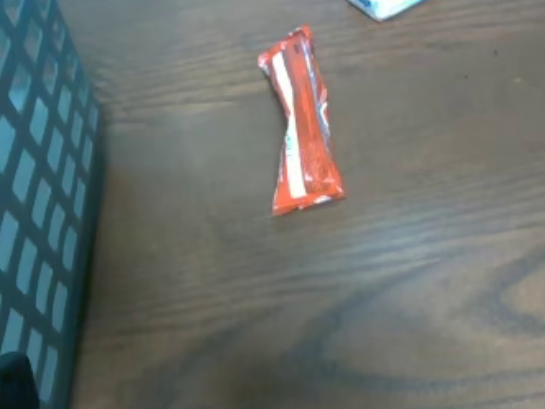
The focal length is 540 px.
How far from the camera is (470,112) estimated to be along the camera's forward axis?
1.272 ft

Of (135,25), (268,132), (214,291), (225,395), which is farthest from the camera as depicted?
(135,25)

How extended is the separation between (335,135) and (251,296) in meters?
0.137

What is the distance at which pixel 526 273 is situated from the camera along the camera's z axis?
314mm

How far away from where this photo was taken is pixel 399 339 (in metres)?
0.302

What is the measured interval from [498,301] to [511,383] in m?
0.047

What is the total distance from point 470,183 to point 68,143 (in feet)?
0.844

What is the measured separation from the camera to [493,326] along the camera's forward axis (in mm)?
299

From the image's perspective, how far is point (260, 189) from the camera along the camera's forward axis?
373 millimetres

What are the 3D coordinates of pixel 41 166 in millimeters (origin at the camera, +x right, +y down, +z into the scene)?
(-119, -19, 277)

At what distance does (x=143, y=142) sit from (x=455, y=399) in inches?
11.06

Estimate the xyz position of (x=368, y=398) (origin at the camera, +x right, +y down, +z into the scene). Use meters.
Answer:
(0.052, 0.104, 0.287)

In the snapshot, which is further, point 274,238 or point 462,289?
point 274,238

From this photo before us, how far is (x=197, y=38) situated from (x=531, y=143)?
0.955 ft

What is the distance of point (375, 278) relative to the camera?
0.325 m

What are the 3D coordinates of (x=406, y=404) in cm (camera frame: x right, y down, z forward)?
(7.1, 10.7, 28.3)

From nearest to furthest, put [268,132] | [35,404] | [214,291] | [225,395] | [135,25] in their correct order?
[35,404] → [225,395] → [214,291] → [268,132] → [135,25]

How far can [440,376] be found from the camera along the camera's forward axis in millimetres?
288

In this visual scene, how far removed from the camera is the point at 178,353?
0.315 m

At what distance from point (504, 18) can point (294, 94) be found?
19.8 cm

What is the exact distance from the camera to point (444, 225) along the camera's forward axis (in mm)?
338

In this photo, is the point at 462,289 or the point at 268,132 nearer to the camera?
the point at 462,289
